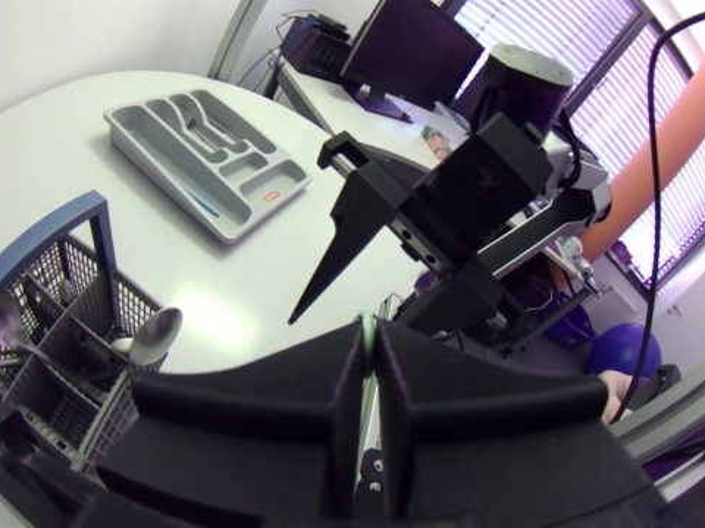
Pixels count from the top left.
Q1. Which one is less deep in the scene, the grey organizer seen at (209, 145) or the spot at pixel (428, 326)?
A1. spot at pixel (428, 326)

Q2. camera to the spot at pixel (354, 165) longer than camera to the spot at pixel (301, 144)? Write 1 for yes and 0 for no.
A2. 0

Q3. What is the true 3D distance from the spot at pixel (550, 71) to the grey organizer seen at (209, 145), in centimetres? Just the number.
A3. 63.1

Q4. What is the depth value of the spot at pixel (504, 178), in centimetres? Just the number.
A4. 14.0

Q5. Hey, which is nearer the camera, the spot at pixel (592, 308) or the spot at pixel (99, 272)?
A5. spot at pixel (99, 272)

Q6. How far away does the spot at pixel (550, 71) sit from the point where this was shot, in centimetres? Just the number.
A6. 15.2

